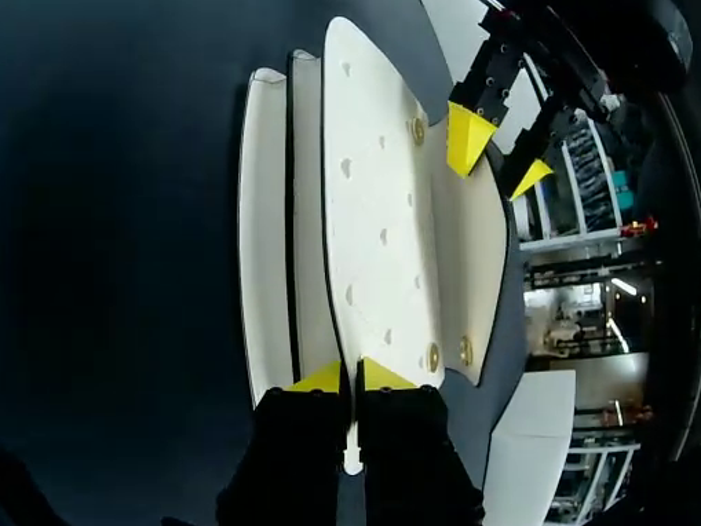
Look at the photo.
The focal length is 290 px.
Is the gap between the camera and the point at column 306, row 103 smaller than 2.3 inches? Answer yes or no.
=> No
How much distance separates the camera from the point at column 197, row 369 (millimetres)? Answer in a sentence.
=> From the lens, the point at column 197, row 369 is about 111 millimetres away.
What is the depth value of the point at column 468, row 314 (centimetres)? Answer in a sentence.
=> The range from the camera to the point at column 468, row 314 is 17.1 centimetres.
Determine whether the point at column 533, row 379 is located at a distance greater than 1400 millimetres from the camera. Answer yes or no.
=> No
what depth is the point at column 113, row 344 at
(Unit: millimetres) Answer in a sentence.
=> The distance between the lens and the point at column 113, row 344 is 85 millimetres.
